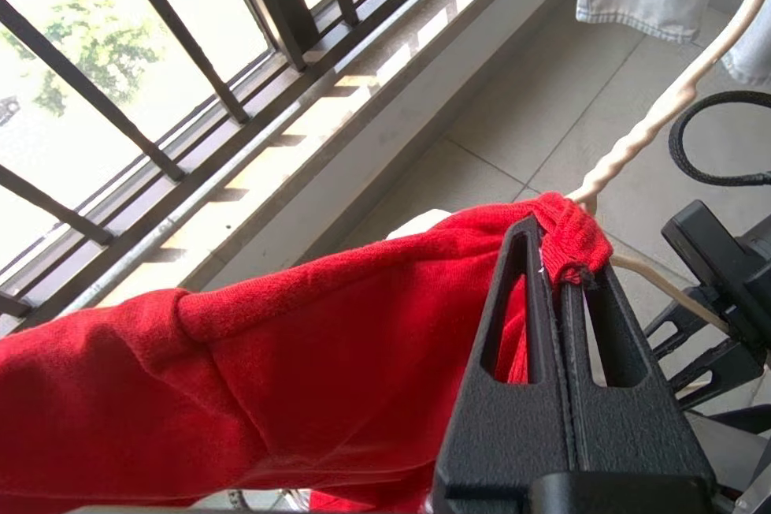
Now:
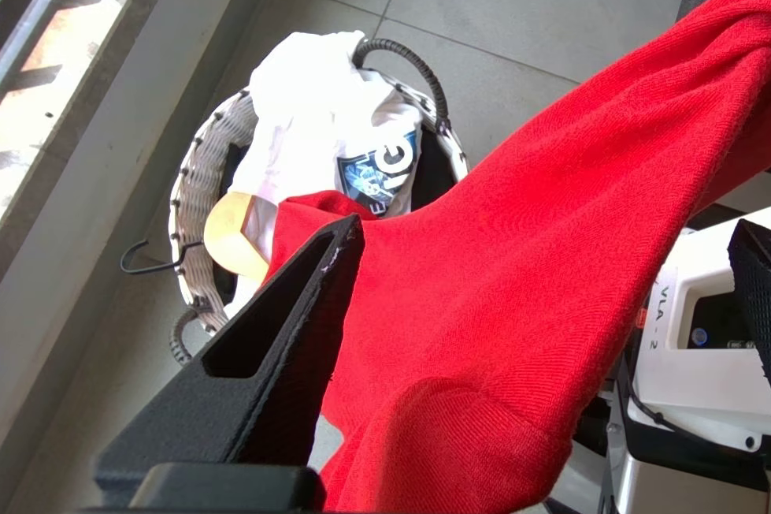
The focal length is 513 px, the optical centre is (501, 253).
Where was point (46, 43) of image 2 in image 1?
[249, 170]
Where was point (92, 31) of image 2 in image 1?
[287, 167]
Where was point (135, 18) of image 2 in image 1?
[320, 161]
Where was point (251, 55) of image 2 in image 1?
[403, 194]
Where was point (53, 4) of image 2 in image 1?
[266, 141]
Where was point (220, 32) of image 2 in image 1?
[385, 174]
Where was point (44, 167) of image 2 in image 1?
[208, 267]
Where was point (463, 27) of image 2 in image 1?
[597, 209]
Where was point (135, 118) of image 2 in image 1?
[291, 234]
